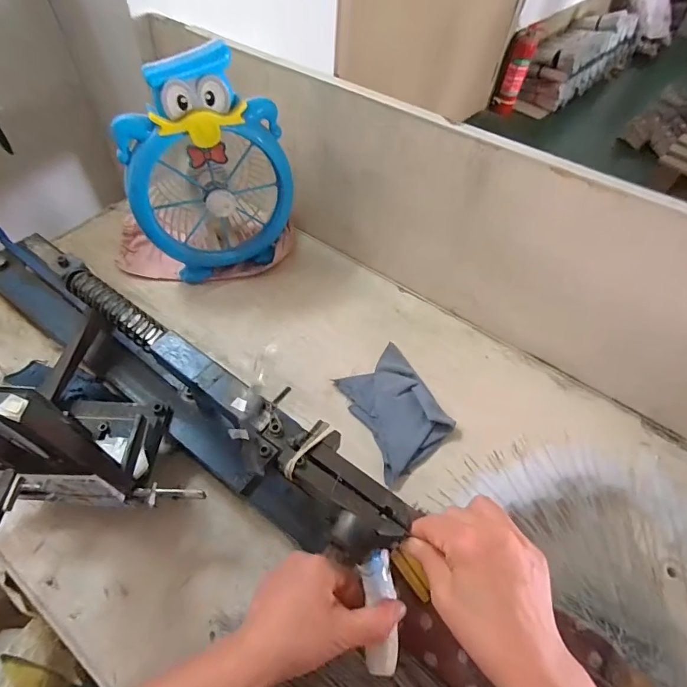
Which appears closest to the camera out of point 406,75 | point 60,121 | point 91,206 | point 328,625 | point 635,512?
point 328,625

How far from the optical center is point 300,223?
2.362ft

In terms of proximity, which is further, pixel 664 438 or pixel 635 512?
pixel 664 438

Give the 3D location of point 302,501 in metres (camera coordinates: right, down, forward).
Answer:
(-0.044, 0.170, 0.438)

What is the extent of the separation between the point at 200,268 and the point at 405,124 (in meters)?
0.373

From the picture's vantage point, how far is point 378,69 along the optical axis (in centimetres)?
203.9

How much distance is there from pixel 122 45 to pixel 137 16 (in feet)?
1.139

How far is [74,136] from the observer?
3.030 ft

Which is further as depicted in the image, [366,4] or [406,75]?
[406,75]

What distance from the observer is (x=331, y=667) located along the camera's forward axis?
1.233 feet

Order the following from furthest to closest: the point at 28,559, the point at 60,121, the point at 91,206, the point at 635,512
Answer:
the point at 91,206, the point at 60,121, the point at 635,512, the point at 28,559

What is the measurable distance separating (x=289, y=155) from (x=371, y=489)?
1.713 feet

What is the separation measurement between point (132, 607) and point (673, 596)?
1.894ft

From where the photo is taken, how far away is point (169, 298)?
26.34 inches

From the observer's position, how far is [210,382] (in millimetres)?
381

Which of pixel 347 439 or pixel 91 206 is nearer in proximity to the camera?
pixel 347 439

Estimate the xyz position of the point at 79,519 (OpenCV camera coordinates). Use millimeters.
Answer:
(-300, 200, 463)

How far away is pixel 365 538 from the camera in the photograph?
312 millimetres

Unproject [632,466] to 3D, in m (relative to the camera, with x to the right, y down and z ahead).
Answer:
(0.364, 0.155, 0.511)

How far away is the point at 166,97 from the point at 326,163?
0.234 meters

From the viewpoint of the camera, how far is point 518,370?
58.6cm

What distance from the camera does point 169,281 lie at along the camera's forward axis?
0.688 meters
